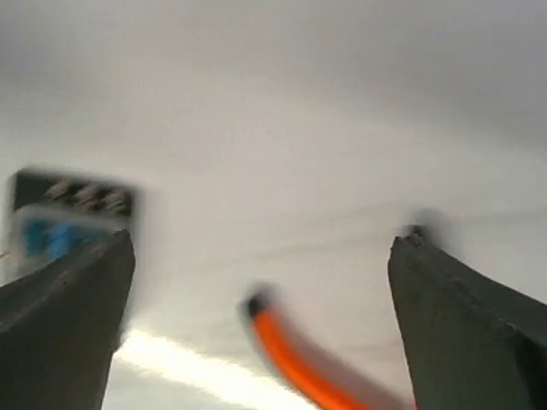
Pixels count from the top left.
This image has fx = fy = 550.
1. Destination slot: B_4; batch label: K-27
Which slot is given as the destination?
B_4
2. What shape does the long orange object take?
It is a thin, tube-like shape that bends in a curve.
3. Tell me if the fuse box at <69, 218> is nearer to the camera than 22cm. Yes or no?
no
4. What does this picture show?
A blurry view past two dark gripper fingers shows a pale surface with a curved, black-tipped orange object, a dark box-like item with blue parts, and a bright streak of light.
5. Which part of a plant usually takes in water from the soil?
The roots
6. am i right that point <314, 39> is further from camera than point <62, 277>
Yes or no?
yes
7. Range to point <256, 267> in cm?
~27cm
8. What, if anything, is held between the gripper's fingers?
Nothing, as far as can be seen
9. Find the distance between point <453, 17> and the camera. Use cm.
~24cm
